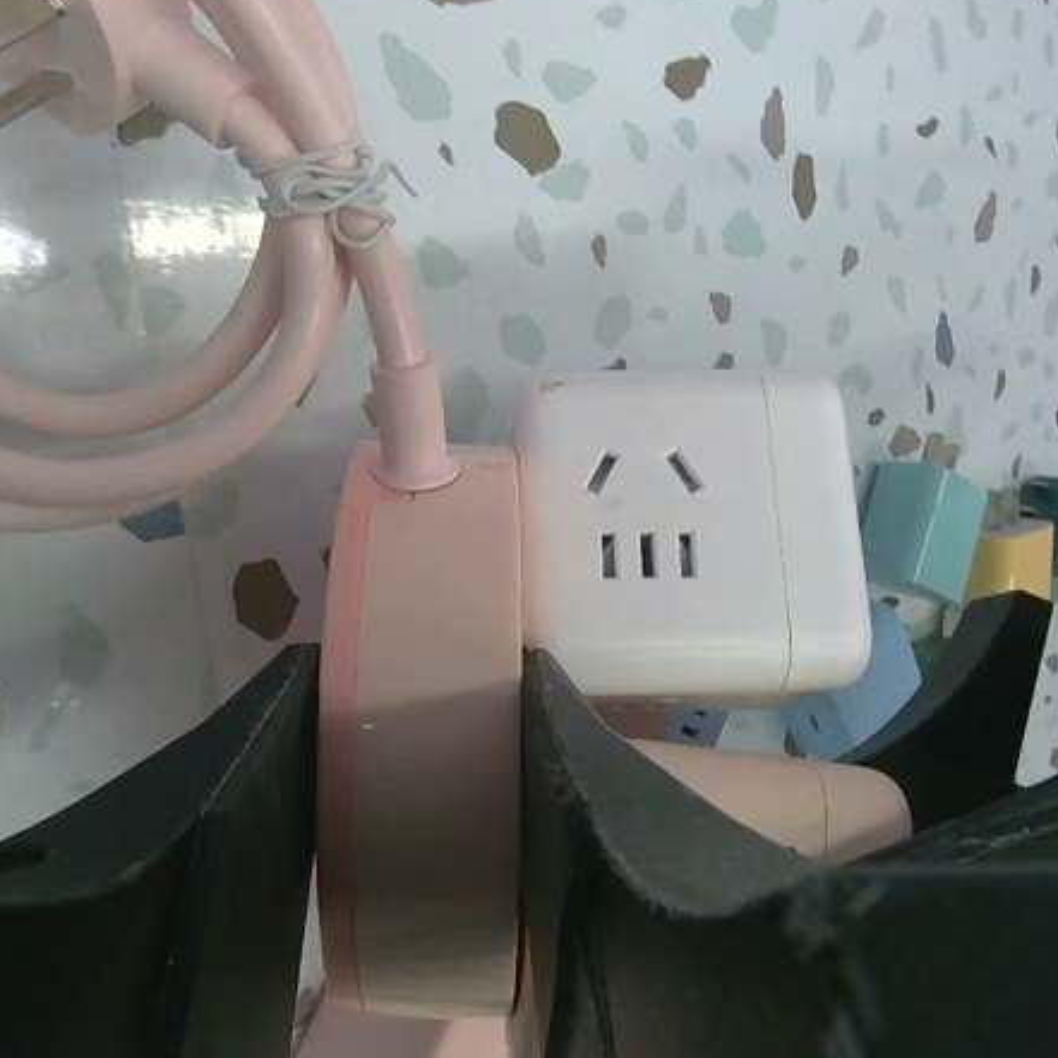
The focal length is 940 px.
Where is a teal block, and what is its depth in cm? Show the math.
Location: (924, 509)
Endpoints: (904, 590), (936, 467)
Apparent span = √((936 − 904)² + (590 − 467)²) = 127 px
Actual span ≈ 4.4 cm
Depth = focal length × actual span / apparent span = 940 × 4.4 / 127 = 32.6 cm
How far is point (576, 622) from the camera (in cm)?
13.8
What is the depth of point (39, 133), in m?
0.170
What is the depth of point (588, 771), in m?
0.094
